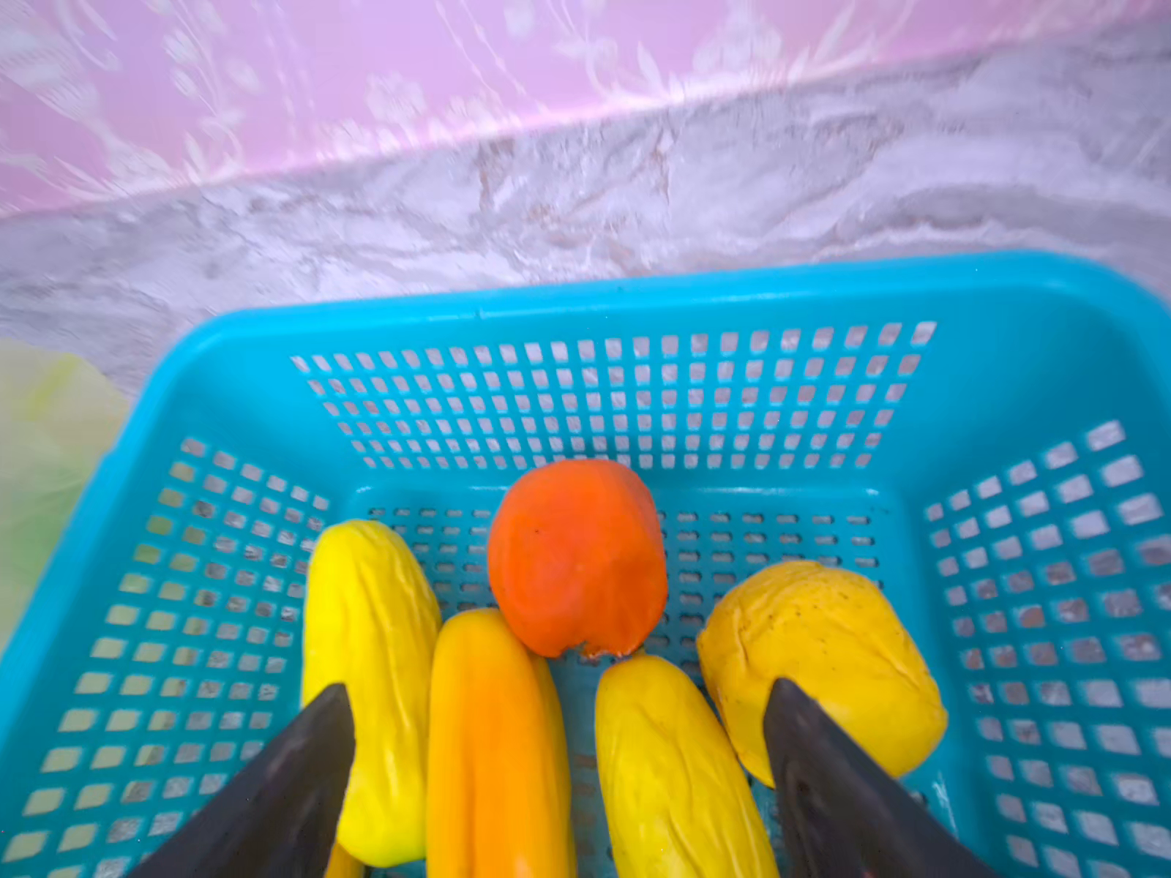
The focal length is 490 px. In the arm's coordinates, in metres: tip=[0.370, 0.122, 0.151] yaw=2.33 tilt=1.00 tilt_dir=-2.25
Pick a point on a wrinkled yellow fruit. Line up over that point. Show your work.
Wrinkled yellow fruit: pixel (679, 806)
Going straight down, the gripper lands at: (600, 718)
Offset right in the picture ≈ 0.024 m
Offset up in the picture ≈ -0.023 m
Picture right, in the arm's axes = (cos(yaw), sin(yaw)) = (cos(2.33), sin(2.33)) = (-0.688, 0.725)
Picture up, in the arm's axes = (-sin(yaw), cos(yaw)) = (-0.725, -0.688)
Move = offset right × picture right + offset up × picture up = 0.024 × (-0.688, 0.725) + (-0.023) × (-0.725, -0.688) = (0.000, 0.033) m
Target = tip + move = (0.370, 0.122) + (0.000, 0.033) = (0.370, 0.155) m
Distance to move = √(0.000² + 0.033²) = 0.033 m
Lined up already (within 0.02 m)? 0.033 ≥ 0.02, so no
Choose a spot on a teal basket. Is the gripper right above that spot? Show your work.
Teal basket: pixel (967, 428)
Going straight down, the gripper lands at: (600, 718)
Offset right in the picture ≈ 0.144 m
Offset up in the picture ≈ 0.088 m
Picture right, in the arm's axes = (cos(yaw), sin(yaw)) = (cos(2.33), sin(2.33)) = (-0.688, 0.725)
Picture up, in the arm's axes = (-sin(yaw), cos(yaw)) = (-0.725, -0.688)
Move = offset right × picture right + offset up × picture up = 0.144 × (-0.688, 0.725) + 0.088 × (-0.725, -0.688) = (-0.163, 0.044) m
Target = tip + move = (0.370, 0.122) + (-0.163, 0.044) = (0.207, 0.166) m
Distance to move = √((-0.163)² + 0.044²) = 0.169 m
Lined up (within 0.02 m)? 0.169 ≥ 0.02, so no
